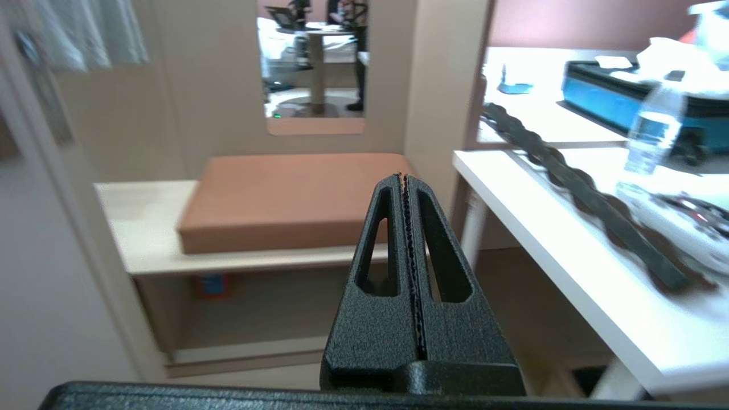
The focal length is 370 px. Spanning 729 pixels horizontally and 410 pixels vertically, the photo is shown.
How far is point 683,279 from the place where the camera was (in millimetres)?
451

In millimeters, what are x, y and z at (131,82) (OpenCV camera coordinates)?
(-724, -383, 1129)

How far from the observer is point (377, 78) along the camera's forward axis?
4.170 feet

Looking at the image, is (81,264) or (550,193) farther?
(550,193)

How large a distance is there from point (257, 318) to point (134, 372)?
58.6 cm

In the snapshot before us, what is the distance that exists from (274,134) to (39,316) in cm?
84.8

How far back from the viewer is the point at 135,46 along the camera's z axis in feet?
3.251

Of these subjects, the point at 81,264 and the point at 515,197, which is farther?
the point at 515,197

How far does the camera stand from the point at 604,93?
1.034m

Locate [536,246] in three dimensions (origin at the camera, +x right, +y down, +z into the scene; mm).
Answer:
(266, 62, 572)

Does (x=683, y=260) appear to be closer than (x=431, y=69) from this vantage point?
Yes

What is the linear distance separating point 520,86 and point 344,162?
68.7 cm

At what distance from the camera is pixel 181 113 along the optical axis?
1.203 meters

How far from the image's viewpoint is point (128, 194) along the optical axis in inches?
47.97

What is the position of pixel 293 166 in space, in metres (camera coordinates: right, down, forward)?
(-0.247, -0.137, 1.247)

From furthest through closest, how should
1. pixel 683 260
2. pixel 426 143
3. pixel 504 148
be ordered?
pixel 426 143, pixel 504 148, pixel 683 260

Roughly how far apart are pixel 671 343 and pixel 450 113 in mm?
671

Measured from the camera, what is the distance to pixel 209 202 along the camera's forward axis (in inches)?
40.28

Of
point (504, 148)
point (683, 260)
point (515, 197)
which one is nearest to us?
point (683, 260)

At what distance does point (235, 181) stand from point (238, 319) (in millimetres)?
477

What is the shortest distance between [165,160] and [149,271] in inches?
19.94

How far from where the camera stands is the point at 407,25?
1.201 m

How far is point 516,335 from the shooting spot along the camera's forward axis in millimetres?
1333
